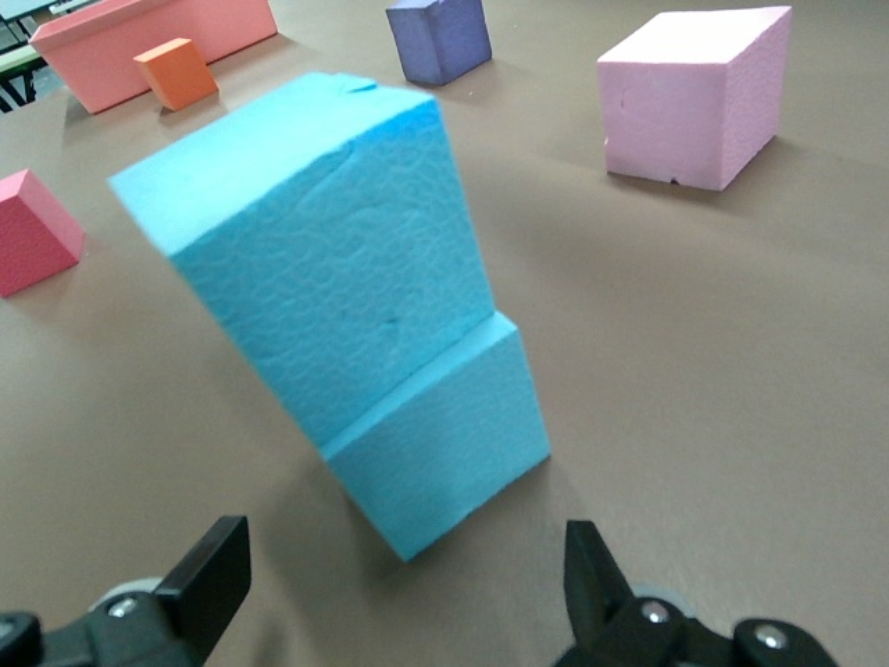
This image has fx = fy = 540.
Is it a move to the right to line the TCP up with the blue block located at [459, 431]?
Yes.
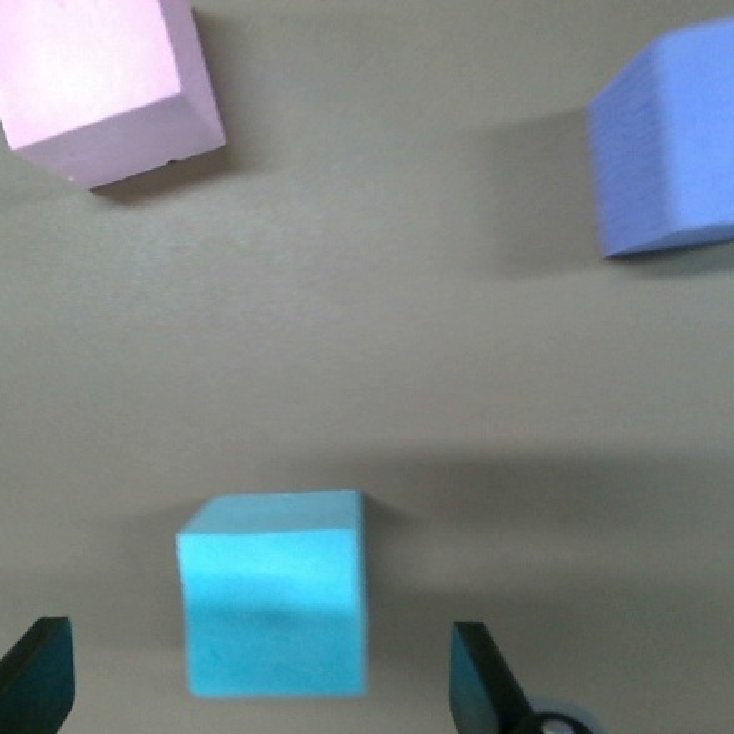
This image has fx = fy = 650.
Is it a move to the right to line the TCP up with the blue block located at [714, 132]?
Yes.
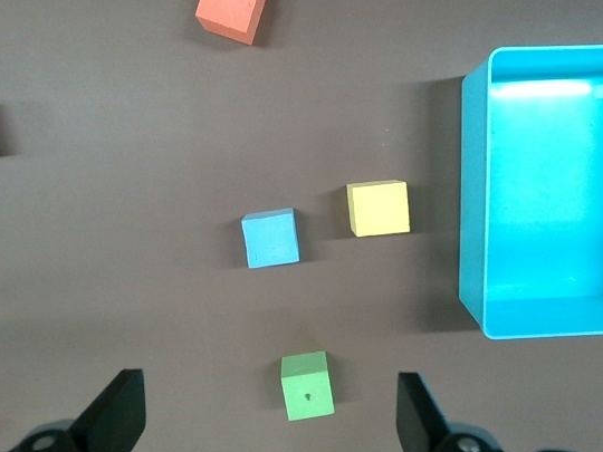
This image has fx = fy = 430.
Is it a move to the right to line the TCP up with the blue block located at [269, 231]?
No.
